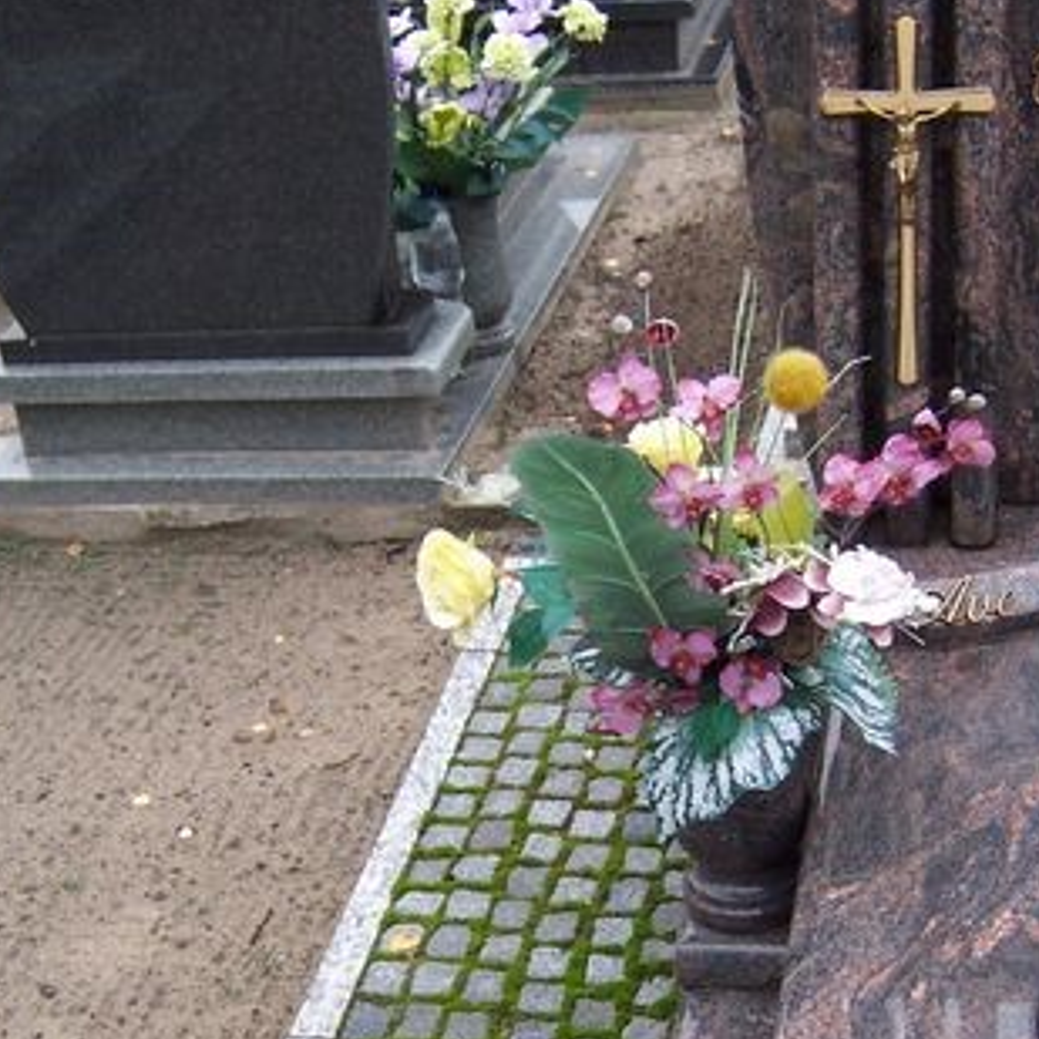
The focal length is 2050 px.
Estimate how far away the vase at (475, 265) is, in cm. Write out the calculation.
Edges: (470, 195), (493, 340)
Actual size ≈ 27.6 cm
Apparent size = √((493 - 470)² + (340 - 195)²) = 147 px
Depth = focal length × actual size / apparent size = 2050 × 27.6 / 147 = 384.9 cm
